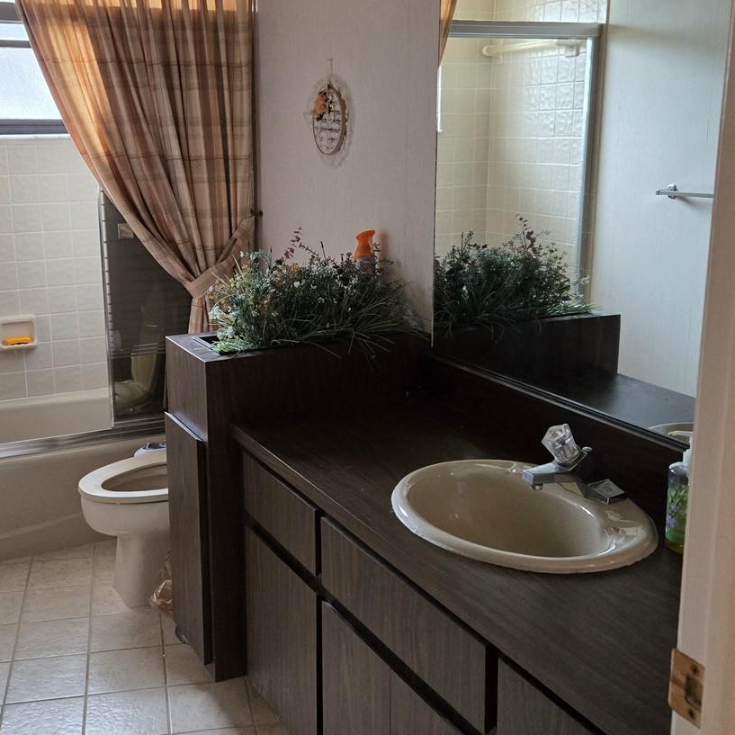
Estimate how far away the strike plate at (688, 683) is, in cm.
80.2
